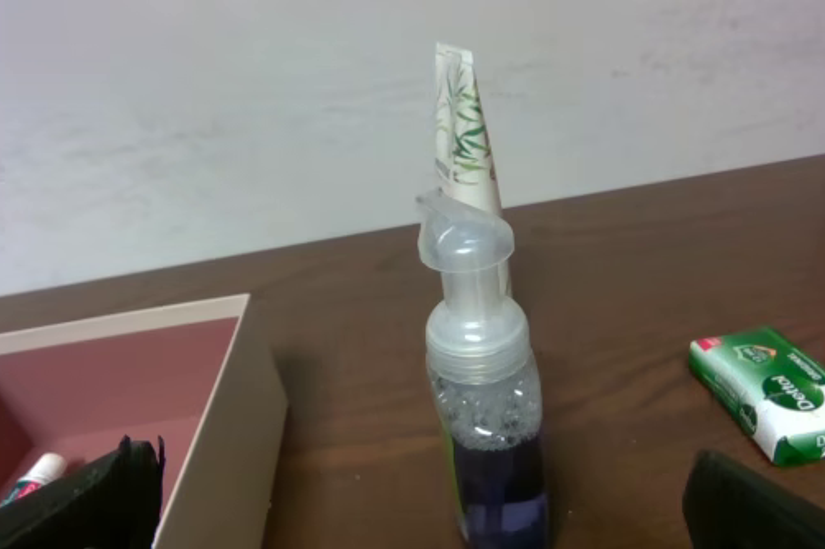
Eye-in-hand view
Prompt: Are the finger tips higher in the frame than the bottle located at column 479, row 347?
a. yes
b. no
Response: b. no

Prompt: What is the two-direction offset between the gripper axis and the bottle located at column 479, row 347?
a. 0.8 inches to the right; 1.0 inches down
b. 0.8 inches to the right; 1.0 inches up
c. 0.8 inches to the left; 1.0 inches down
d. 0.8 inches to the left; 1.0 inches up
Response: a. 0.8 inches to the right; 1.0 inches down

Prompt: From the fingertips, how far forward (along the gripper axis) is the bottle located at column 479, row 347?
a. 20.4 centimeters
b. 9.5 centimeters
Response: b. 9.5 centimeters

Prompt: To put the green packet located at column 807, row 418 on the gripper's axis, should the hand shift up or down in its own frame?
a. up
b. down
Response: b. down

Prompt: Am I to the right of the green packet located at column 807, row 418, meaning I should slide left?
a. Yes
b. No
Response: b. No

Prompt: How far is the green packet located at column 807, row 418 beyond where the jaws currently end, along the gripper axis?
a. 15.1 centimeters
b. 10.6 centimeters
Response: a. 15.1 centimeters

